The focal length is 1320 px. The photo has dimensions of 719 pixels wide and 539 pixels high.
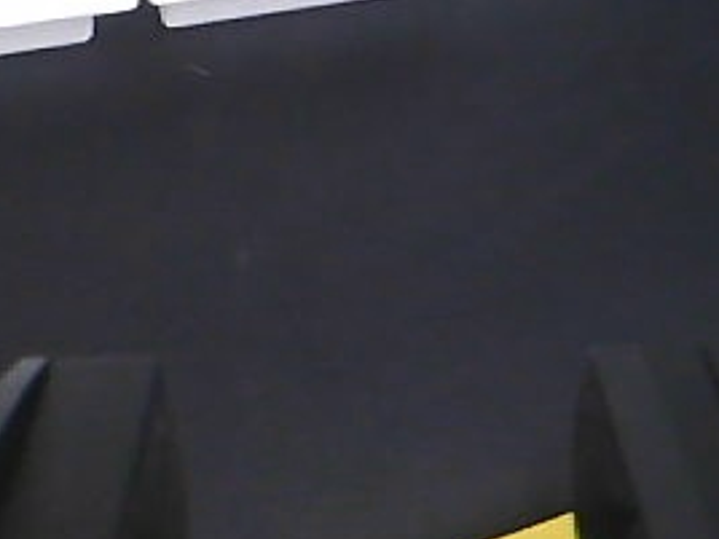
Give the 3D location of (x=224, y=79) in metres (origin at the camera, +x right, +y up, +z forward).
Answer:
(-0.053, 0.074, 0.513)

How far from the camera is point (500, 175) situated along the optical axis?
20.32 inches

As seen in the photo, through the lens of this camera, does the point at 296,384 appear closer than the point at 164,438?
No

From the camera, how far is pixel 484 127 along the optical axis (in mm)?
525

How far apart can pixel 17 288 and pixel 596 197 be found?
222 mm

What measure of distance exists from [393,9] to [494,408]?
17.3 centimetres

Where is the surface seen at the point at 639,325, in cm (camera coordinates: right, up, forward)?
(10.5, -2.1, 49.8)

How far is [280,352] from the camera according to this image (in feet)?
1.545

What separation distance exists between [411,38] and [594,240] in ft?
0.364

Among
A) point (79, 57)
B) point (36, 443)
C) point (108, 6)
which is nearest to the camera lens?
point (36, 443)

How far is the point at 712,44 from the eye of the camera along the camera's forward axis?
0.561 metres

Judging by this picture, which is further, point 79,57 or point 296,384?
point 79,57

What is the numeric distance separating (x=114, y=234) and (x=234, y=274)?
4.6 cm

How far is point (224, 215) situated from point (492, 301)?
0.104 m

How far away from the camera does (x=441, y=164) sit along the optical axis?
0.514 metres

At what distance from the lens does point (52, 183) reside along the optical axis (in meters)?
0.484

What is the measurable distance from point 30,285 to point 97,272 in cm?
2.3

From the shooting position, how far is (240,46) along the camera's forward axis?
52.0 cm

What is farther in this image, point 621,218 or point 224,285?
point 621,218

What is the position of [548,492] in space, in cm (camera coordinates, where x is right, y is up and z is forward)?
(6.5, -7.5, 46.4)

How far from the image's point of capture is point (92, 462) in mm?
103

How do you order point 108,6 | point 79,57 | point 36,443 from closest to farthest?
point 36,443, point 108,6, point 79,57

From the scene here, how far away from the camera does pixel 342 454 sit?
0.459 metres
